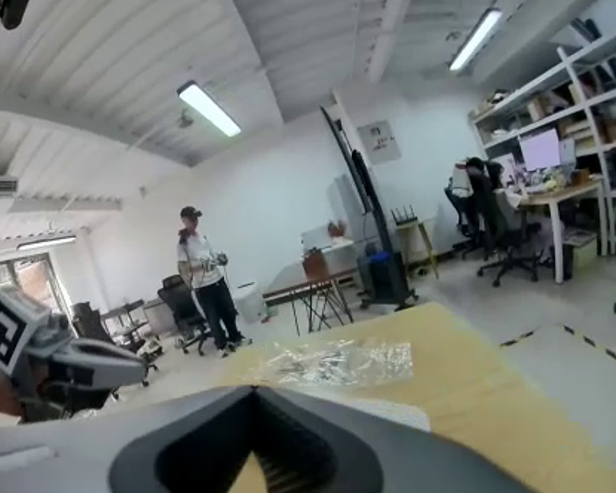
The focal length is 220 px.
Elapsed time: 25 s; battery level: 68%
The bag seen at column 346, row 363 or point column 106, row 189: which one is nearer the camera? That would be the bag seen at column 346, row 363.
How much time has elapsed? The elapsed time is 25 seconds.
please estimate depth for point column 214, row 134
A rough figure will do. Maybe 3.1 m.
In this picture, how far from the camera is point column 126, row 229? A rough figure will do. It's 3.5 m away.
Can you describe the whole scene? This is a bright, white-walled workspace seen from a gripper's camera, with a light wooden table in front that has crinkly clear plastic on it. A person in a cap and a light top stands further back, near some office chairs and a large screen on a stand. On the right there is a desk with a monitor and tall white shelves.
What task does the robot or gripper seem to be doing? Handling clear plastic packaging on a table
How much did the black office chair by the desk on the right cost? The photo can't tell me what the chair cost.
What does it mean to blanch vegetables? Boil briefly, then cool in ice water
